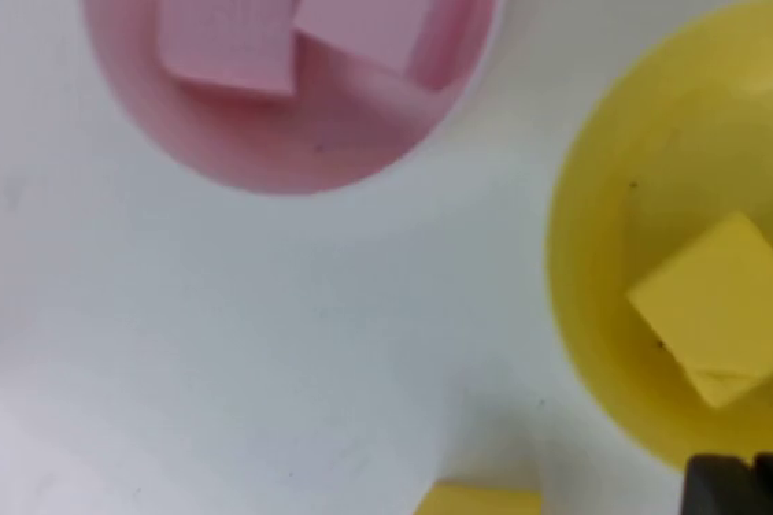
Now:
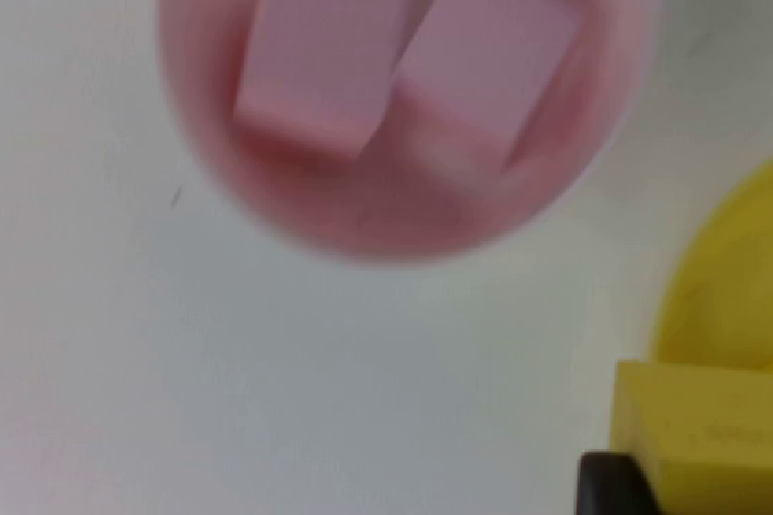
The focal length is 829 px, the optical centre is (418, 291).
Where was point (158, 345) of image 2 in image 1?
[151, 310]
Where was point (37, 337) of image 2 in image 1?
[59, 311]
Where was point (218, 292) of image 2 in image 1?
[192, 259]
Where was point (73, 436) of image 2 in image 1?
[97, 391]
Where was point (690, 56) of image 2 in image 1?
out of view
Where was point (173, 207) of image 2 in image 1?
[145, 188]
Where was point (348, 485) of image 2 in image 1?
[319, 418]
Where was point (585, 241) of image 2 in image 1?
[505, 176]
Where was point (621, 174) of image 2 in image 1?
[533, 105]
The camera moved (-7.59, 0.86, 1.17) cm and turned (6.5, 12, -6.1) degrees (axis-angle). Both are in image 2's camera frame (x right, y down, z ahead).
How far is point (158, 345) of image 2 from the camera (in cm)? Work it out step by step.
Match in image 1: (151, 310)
Lens distortion: small
With the camera's turn undone = (151, 310) rotated by (-6.5, -12, 6.1) degrees = (-66, 370)
Disparity in x = -66 - 158 = -224 px
Pixels from centre = -66 - 418 = -484 px
Depth = (focal length · move right - pixels from centre · move ahead) / disparity = (829 · (-7.59) - (-484) · 1.17) / (-224) = (-6292.11 - (-566.28)) / (-224) = -5725.83 / (-224) = 25.6 cm
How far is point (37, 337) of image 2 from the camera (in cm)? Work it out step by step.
Match in image 1: (59, 311)
Lens distortion: small
With the camera's turn undone = (59, 311) rotated by (-6.5, -12, 6.1) degrees = (-180, 361)
Disparity in x = -180 - 37 = -217 px
Pixels from centre = -180 - 418 = -598 px
Depth = (focal length · move right - pixels from centre · move ahead) / disparity = (829 · (-7.59) - (-598) · 1.17) / (-217) = (-6292.11 - (-699.66)) / (-217) = -5592.45 / (-217) = 25.8 cm
